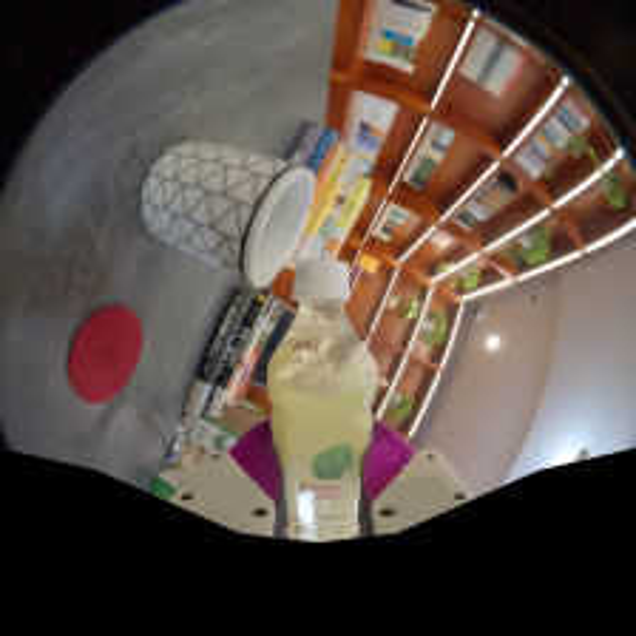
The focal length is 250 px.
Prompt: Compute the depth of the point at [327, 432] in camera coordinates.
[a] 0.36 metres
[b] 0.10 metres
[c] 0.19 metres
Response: [b]

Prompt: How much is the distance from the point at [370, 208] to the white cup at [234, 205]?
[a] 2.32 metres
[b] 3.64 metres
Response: [a]

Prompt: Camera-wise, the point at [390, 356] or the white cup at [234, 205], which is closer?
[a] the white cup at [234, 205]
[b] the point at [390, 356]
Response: [a]

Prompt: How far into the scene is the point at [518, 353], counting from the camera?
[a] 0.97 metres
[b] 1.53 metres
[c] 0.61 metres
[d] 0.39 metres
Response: [b]

